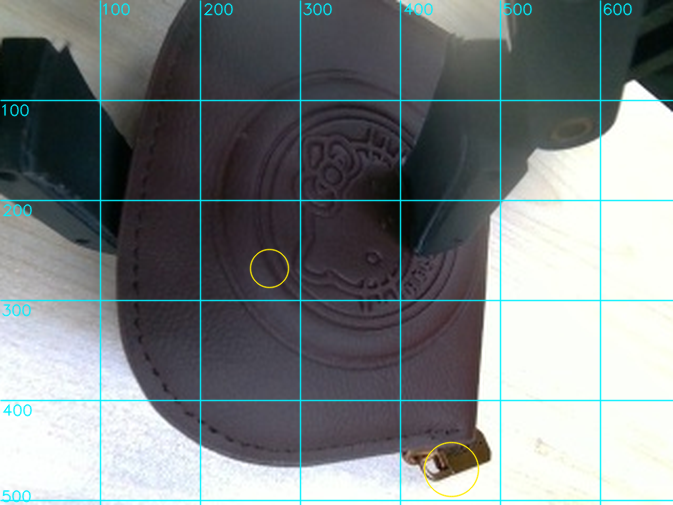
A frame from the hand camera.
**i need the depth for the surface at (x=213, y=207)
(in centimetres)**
8.6

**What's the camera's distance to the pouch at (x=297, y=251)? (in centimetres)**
9.1

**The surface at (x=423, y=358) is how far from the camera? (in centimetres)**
10.2

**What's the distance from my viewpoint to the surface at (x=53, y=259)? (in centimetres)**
9.6

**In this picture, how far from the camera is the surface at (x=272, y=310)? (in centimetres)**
8.8

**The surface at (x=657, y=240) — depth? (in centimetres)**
18.4

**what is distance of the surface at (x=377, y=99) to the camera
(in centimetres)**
10.4

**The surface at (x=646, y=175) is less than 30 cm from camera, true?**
yes

